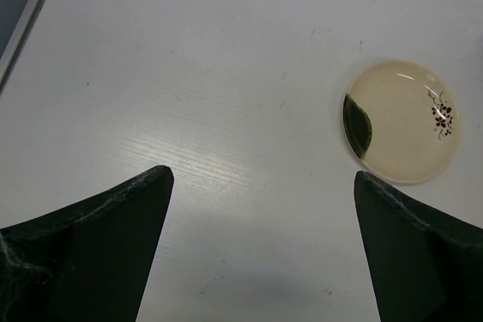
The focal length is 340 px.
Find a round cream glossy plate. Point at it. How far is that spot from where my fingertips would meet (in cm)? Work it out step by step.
Where the fingertips would meet: pixel (260, 176), depth: about 14.9 cm
Round cream glossy plate: pixel (401, 116), depth: about 40.7 cm
Forward = object depth - fingertip depth = 40.7 - 14.9 = 25.8 cm
Right of the fingertips: about 15.9 cm
Down from the fingertips: about -4.4 cm
Total distance = sqrt(forward^2 + right^2 + down^2) = sqrt(25.8^2 + 15.9^2 + (-4.4)^2) = 30.6 cm
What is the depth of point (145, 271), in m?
0.124
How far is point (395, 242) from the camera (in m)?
0.097
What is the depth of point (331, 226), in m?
0.374
